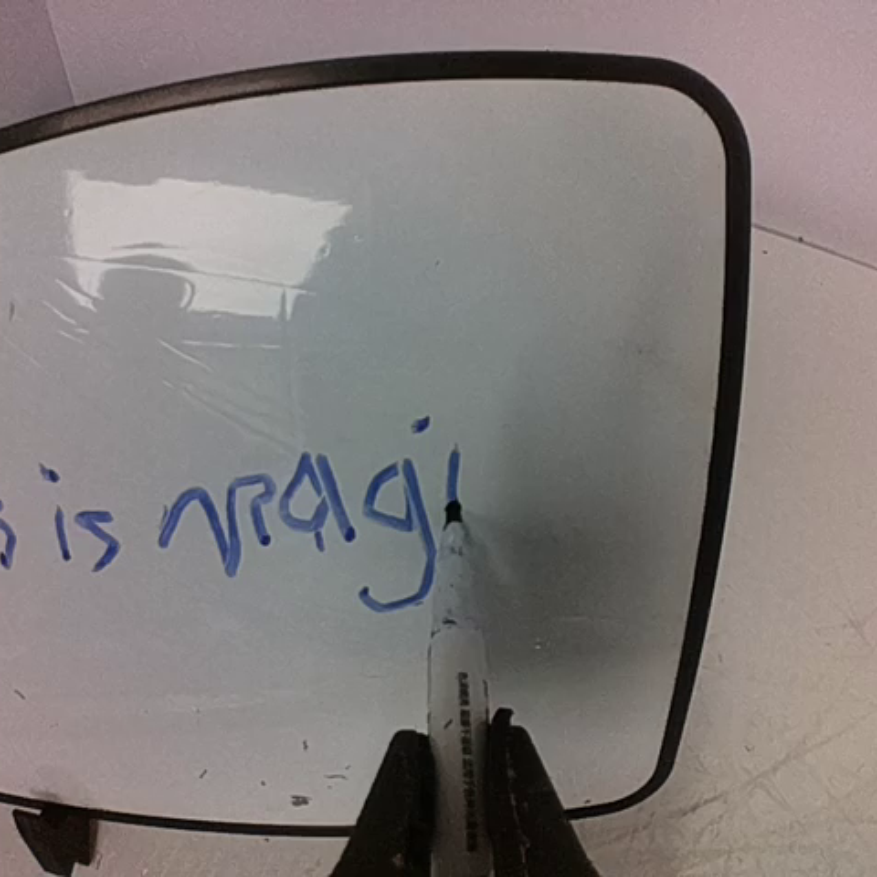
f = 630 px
Check the distance from my fingertips to the whiteboard at pixel 207,348.
[A] 8.8 cm
[B] 4.3 cm
Answer:
A
Determine whether the gripper is lined up with the marker at pixel 459,686 to a tolerance of 2.9 cm.
[A] No
[B] Yes
Answer:
B
In the direction the gripper is pointing, how far off is the marker at pixel 459,686?
Answer:
0.6 cm
